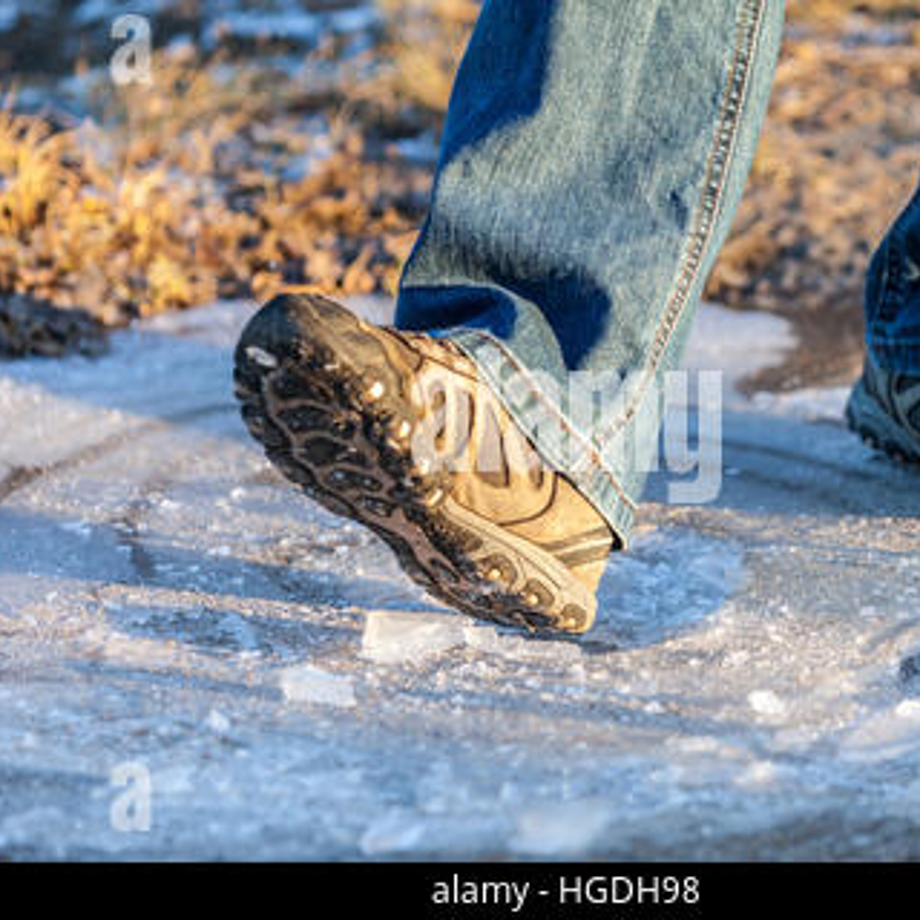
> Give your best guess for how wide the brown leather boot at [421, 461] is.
I'd put it at 0.11 meters.
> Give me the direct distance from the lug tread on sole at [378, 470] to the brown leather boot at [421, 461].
It comes to 0.03 meters.
